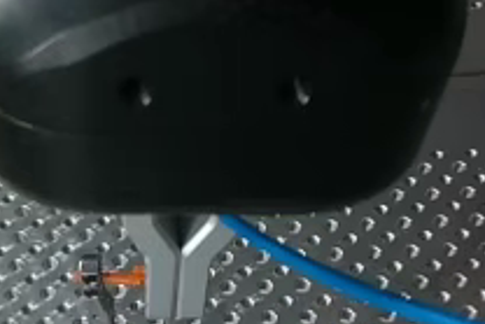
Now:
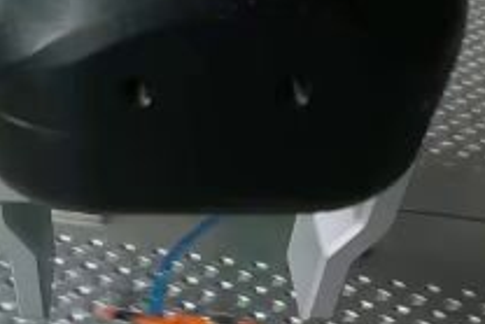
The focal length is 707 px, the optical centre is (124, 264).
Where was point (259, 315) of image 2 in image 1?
hidden
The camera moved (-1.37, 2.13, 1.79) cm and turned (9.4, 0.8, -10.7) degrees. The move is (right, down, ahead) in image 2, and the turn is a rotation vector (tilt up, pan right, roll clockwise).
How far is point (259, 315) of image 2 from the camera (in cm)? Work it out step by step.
In image 1: hidden, so can't triangulate
Depth: about 39.5 cm
